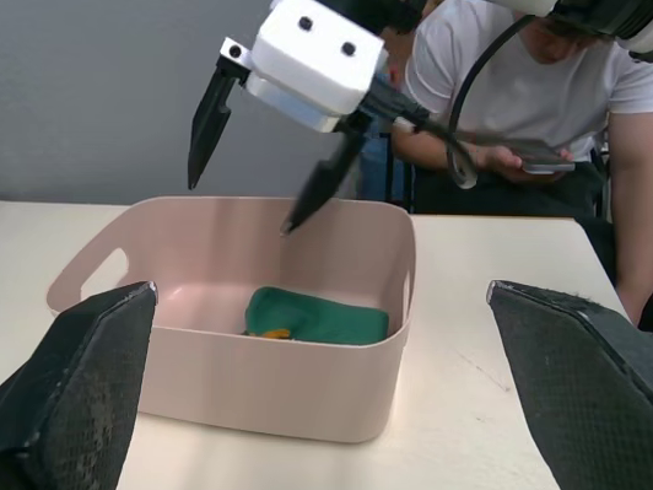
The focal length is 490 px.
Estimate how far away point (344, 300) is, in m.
0.436
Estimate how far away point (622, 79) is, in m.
0.859
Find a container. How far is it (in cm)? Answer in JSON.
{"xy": [208, 249], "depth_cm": 44.8}
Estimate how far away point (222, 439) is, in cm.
33.0
